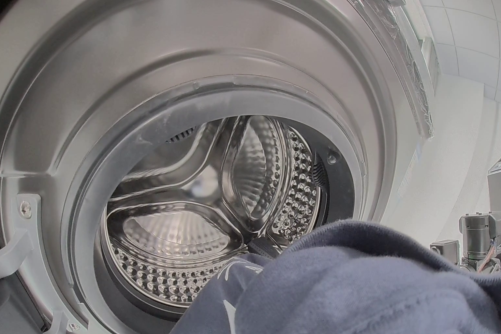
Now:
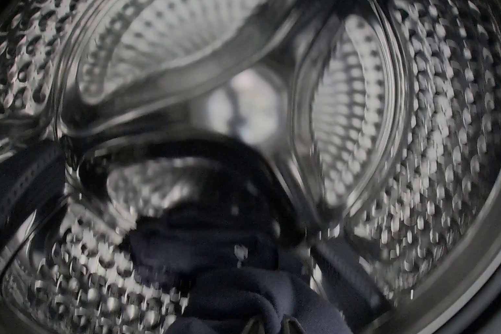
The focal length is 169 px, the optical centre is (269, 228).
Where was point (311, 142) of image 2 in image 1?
[234, 193]
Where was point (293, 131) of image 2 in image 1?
[222, 188]
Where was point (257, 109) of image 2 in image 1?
[206, 185]
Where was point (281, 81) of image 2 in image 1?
[215, 171]
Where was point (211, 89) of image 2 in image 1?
[184, 179]
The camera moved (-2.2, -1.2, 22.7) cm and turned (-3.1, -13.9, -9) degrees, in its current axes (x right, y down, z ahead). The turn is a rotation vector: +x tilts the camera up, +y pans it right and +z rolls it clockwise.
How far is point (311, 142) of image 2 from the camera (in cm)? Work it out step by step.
In image 1: (234, 193)
Lens distortion: too large to triangulate
Depth by eye ≈ 19.2 cm
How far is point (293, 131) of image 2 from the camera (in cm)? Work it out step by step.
In image 1: (222, 188)
Lens distortion: too large to triangulate
Depth by eye ≈ 17.3 cm
